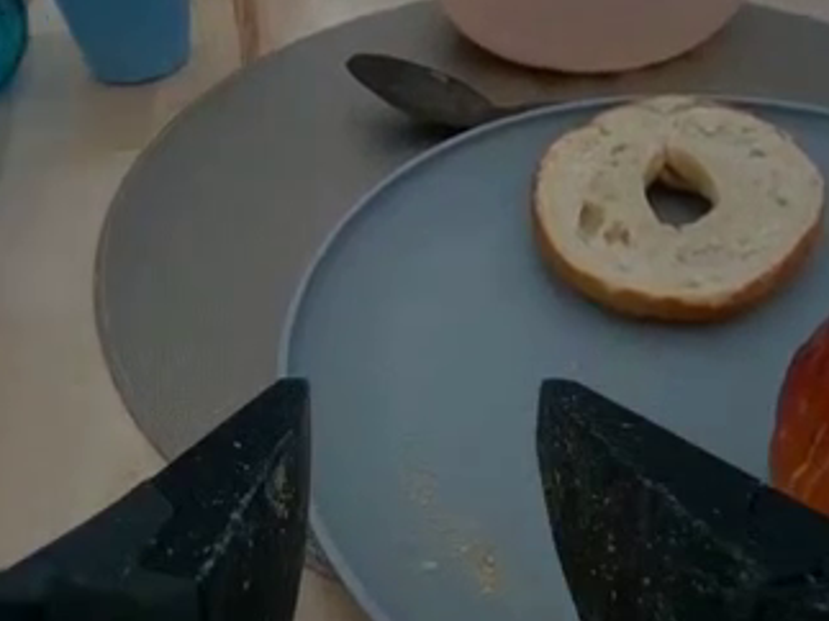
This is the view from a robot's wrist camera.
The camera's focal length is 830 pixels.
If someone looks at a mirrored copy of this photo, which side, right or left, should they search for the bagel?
Left.
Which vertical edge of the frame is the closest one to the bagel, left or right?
Right.
